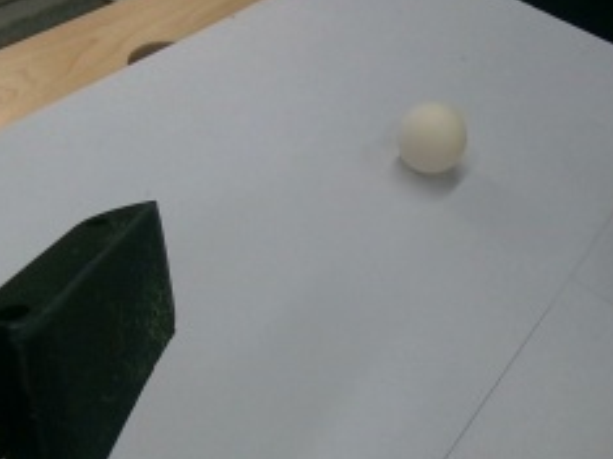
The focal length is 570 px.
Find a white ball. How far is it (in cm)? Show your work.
Pixel: (434, 126)
Edges: (433, 103), (433, 173)
Size in pixels = 173 - 103 = 70 px
Real size ≈ 3.8 cm
Depth = focal length * real size / size in pixels = 570 * 3.8 / 70 = 30.9 cm
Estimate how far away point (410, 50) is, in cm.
41.4
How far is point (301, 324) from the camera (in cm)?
26.4
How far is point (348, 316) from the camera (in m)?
0.270
